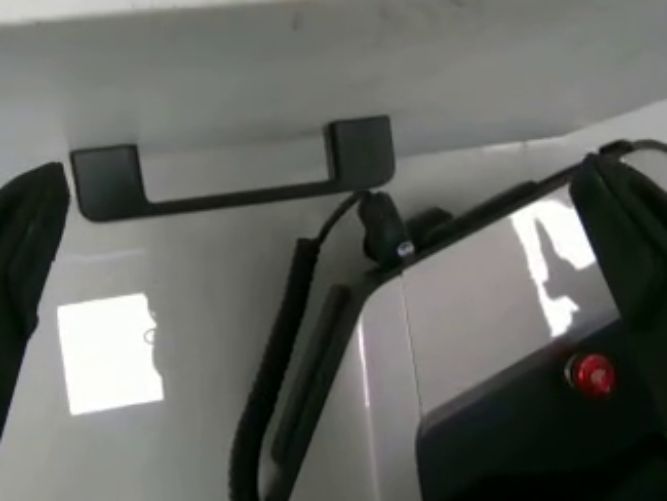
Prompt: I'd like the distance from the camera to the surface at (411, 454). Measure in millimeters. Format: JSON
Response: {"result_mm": 404}

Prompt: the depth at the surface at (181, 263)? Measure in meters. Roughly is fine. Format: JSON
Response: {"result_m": 0.59}

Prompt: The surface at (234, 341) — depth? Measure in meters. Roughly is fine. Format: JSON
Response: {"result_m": 0.59}

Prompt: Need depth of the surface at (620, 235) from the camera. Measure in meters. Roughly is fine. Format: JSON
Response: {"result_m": 0.11}

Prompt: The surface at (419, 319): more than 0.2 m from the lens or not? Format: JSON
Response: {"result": true}

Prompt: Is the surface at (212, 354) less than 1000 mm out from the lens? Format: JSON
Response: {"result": true}

